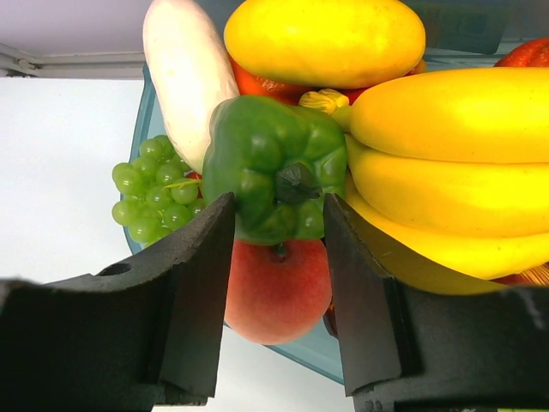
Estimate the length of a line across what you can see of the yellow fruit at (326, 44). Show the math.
Physical size ~ 12.2 cm
Edge pixels: (226, 44), (425, 44)
Size in the image = 425 - 226 = 199 px
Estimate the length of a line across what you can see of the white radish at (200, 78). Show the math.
Physical size ~ 5.5 cm
Edge pixels: (156, 92), (231, 70)
Size in the image = sqrt((231 - 156)**2 + (92 - 70)**2) = 78 px
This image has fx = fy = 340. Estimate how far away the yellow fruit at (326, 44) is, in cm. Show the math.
Distance = focal length * physical size / size in the image = 340 * 12.2 / 199 = 20.8 cm
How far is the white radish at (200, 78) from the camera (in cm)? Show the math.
Distance = focal length * physical size / size in the image = 340 * 5.5 / 78 = 24.0 cm
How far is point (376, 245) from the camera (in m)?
0.090
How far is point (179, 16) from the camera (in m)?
0.242
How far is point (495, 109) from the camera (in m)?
0.127
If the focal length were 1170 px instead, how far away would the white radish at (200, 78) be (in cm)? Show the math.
Distance = focal length * physical size / size in the image = 1170 * 5.5 / 78 = 82.5 cm
